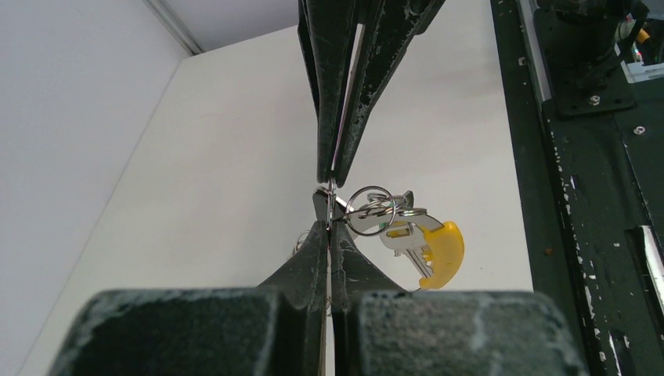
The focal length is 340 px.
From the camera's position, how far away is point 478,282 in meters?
0.333

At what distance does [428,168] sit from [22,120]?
63.1 centimetres

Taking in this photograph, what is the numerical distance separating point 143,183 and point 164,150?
0.250ft

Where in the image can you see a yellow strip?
(442, 254)

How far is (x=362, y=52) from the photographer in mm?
118

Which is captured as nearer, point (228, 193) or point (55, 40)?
point (228, 193)

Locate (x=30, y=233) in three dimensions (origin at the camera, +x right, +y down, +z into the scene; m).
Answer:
(-0.484, 0.069, 0.531)

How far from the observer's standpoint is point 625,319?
276 millimetres

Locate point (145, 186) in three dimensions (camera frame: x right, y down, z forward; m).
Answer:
(-0.354, -0.009, 0.627)

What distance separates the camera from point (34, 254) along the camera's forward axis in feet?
1.750

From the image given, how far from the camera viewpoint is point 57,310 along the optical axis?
1.780 ft

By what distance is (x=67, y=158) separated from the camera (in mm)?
588

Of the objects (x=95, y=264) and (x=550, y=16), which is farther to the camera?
(x=95, y=264)

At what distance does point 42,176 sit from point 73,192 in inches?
2.09

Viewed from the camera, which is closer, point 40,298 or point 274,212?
point 274,212

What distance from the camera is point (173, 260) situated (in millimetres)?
504

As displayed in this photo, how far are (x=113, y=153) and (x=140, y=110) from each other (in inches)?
4.69

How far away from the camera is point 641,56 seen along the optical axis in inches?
15.27
